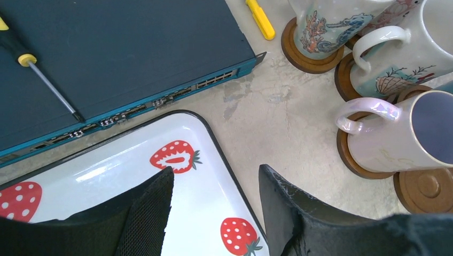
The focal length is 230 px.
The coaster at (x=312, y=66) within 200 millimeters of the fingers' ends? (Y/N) N
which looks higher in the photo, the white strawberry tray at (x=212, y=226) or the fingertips the fingertips
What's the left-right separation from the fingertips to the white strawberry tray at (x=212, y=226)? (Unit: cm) 1.5 centimeters left
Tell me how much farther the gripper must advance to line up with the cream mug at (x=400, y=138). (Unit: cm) 8.5 centimeters
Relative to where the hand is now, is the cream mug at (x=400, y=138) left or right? right
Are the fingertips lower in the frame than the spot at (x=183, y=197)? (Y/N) N
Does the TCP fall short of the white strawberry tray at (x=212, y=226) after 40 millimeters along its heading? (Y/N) N
